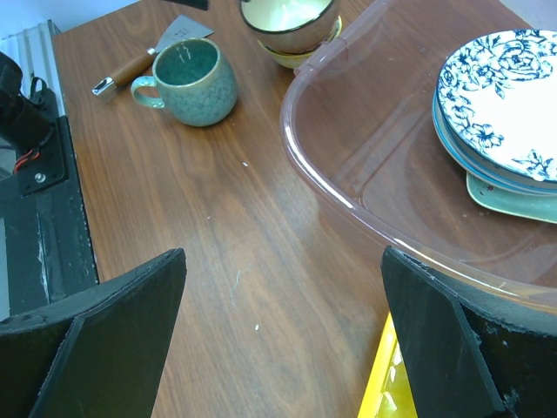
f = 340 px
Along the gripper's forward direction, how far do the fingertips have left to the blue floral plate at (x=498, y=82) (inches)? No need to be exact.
Still 11 in.

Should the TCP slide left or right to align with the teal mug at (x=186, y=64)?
The answer is left.

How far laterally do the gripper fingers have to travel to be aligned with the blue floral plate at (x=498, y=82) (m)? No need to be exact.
Best guess: 0.24 m right.

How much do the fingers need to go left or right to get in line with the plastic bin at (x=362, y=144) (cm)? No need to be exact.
10 cm right or so.

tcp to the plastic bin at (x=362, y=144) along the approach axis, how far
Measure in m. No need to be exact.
Close to 0.28 m.

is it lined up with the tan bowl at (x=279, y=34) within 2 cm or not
No

